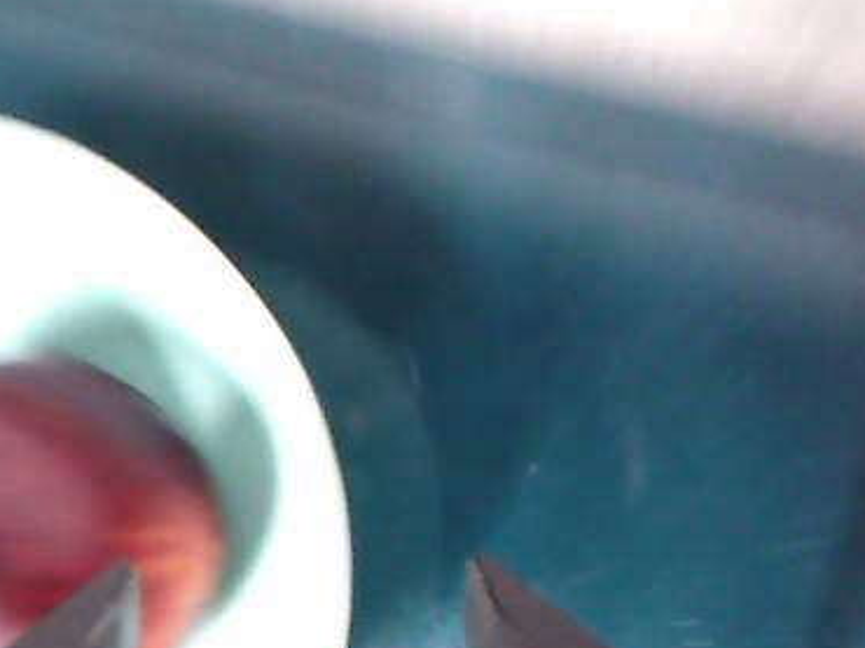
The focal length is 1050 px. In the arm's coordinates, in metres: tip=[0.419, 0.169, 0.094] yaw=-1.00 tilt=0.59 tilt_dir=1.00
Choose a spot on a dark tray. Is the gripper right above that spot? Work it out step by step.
Dark tray: pixel (655, 356)
Where the gripper would land: (398, 568)
Gap right in the image: about 0.044 m
Gap up in the image: about 0.036 m
Image right, in the arm's axes = (cos(yaw), sin(yaw)) = (cos(-1.00), sin(-1.00)) = (0.540, -0.841)
Image up, in the arm's axes = (-sin(yaw), cos(yaw)) = (0.841, 0.540)
Move = gap right * image right + gap up * image up = 0.044 * (0.540, -0.841) + 0.036 * (0.841, 0.540) = (0.054, -0.018) m
Goal = tip + move = (0.419, 0.169) + (0.054, -0.018) = (0.473, 0.151) m
Distance to move = sqrt(0.054^2 + (-0.018)^2) = 0.057 m
Lined up (within 0.02 m)? 0.057 >= 0.02, so no
